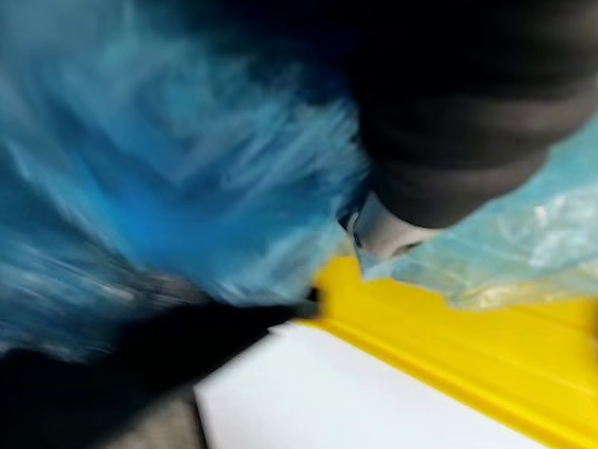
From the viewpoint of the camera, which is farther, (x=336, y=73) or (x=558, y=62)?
(x=336, y=73)

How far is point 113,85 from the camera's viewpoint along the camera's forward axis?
87mm

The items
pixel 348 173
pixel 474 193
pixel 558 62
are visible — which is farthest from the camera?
pixel 348 173

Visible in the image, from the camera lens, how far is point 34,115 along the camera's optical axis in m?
0.094

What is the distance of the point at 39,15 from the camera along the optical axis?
82 millimetres

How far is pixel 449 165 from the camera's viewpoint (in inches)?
2.42

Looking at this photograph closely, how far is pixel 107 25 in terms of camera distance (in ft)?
0.264

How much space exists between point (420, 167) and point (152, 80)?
6.8 centimetres

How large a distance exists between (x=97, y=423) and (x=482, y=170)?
0.579 feet

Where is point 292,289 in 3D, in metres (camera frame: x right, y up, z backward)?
(-0.002, -0.025, -0.130)

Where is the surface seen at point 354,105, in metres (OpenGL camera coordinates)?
(0.013, 0.028, -0.078)

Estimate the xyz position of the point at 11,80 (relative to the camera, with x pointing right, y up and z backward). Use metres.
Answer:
(-0.075, 0.037, -0.090)

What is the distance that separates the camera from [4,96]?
0.301 feet

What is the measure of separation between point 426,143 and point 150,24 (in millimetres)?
69

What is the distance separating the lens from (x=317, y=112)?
0.085 metres

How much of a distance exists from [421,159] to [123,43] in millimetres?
74

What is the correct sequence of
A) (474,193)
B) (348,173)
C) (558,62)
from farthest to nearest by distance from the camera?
(348,173), (474,193), (558,62)

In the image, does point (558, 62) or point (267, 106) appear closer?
point (558, 62)

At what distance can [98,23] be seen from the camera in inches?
3.17

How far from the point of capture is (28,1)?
0.265ft

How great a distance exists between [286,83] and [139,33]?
36 mm
